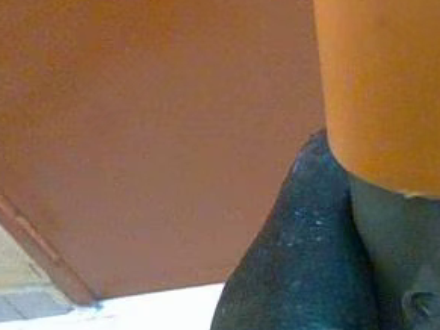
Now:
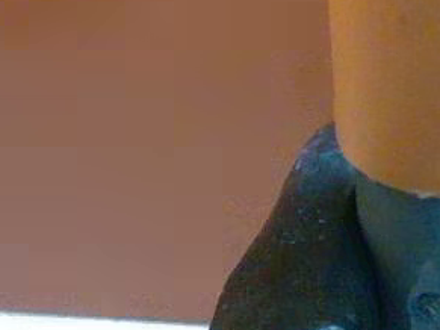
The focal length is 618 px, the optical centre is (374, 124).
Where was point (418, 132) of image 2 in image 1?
moved
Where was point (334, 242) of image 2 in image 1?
on the gripper
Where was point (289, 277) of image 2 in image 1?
on the gripper
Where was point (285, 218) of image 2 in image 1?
on the gripper
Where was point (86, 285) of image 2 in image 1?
hidden
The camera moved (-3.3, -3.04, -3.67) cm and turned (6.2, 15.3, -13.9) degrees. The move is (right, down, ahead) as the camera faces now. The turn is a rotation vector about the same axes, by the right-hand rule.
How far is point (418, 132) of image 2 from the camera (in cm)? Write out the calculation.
In image 1: it moved, so can't triangulate
Estimated depth ≈ 5.8 cm
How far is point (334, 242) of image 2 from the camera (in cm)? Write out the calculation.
In image 1: it moves with the camera, so can't triangulate
Estimated depth ≈ 6.7 cm
